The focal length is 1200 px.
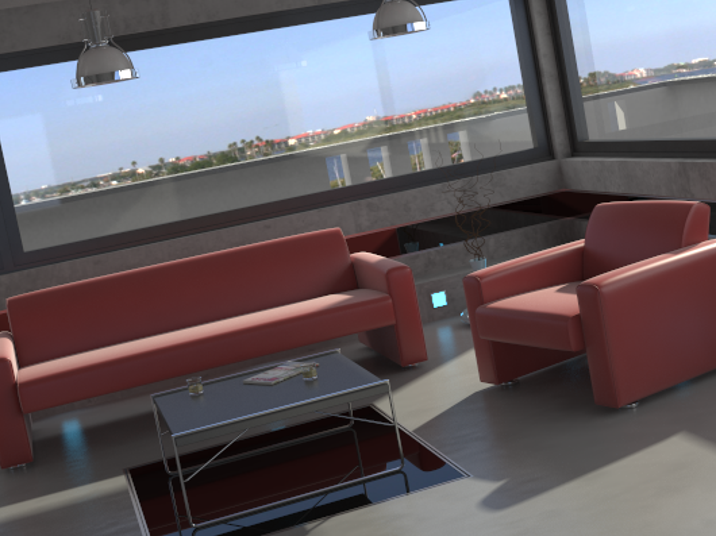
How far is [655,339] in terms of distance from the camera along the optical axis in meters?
5.90

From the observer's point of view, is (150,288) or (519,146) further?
(519,146)

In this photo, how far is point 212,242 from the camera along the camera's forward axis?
8779 millimetres

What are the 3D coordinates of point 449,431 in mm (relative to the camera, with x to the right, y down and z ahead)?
(467, 830, 6133)

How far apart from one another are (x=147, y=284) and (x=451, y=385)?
2.17m

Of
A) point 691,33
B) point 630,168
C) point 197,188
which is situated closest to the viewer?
point 691,33

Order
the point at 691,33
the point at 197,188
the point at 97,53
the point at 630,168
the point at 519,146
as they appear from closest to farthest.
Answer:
the point at 97,53 → the point at 691,33 → the point at 630,168 → the point at 197,188 → the point at 519,146

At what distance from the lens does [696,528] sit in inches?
171

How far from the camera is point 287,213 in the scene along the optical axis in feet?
29.5

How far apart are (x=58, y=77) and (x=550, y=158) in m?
3.80

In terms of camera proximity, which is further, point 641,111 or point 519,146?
point 519,146

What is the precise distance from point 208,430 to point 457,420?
1477mm

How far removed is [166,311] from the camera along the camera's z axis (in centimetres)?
786

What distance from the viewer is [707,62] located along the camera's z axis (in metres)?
7.41

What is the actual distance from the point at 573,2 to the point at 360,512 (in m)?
5.13

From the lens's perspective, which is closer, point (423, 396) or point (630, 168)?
point (423, 396)

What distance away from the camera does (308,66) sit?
8.99m

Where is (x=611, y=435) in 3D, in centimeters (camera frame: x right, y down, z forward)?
(118, 78, 557)

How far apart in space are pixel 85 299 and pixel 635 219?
139 inches

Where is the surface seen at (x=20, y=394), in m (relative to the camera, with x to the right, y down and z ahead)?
(-1.88, 0.70, 6.88)

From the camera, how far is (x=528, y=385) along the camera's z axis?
22.0 ft

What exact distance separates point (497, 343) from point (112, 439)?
7.88ft

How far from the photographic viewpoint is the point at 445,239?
30.3 feet
